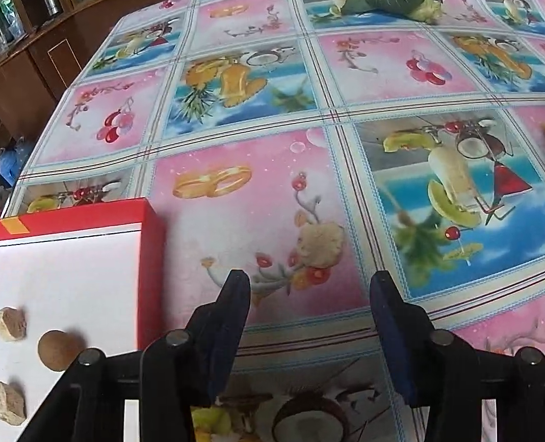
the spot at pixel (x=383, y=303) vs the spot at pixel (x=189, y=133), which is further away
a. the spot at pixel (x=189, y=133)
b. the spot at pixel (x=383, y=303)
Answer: a. the spot at pixel (x=189, y=133)
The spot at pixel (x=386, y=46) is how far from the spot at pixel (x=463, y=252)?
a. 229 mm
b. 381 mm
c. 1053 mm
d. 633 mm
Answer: a. 229 mm
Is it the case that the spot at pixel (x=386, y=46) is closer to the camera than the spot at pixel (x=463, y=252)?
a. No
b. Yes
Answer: a. No
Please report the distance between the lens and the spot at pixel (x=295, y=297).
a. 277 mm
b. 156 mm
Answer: b. 156 mm
